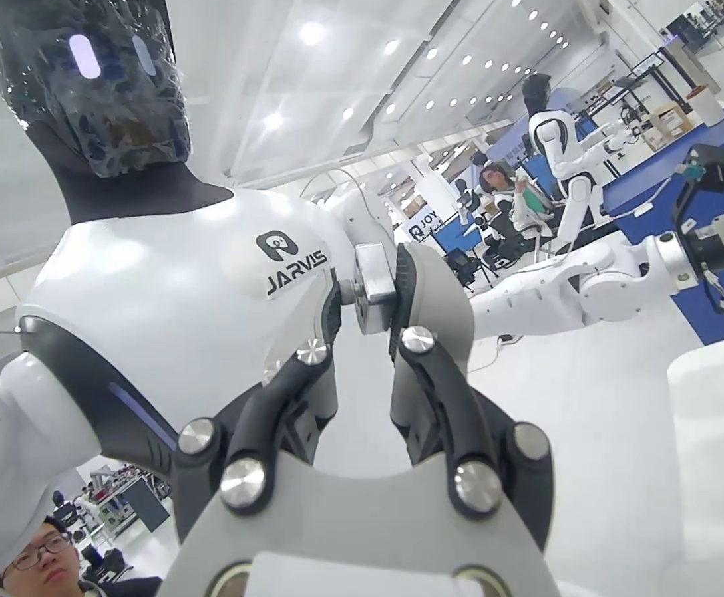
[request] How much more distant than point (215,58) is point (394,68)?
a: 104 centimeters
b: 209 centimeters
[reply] b: 209 centimeters
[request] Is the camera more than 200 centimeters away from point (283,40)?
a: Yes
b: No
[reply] a: Yes
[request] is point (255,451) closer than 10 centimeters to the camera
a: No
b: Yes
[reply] b: Yes
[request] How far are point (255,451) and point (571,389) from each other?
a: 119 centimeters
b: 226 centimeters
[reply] b: 226 centimeters
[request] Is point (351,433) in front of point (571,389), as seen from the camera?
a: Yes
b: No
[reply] a: Yes
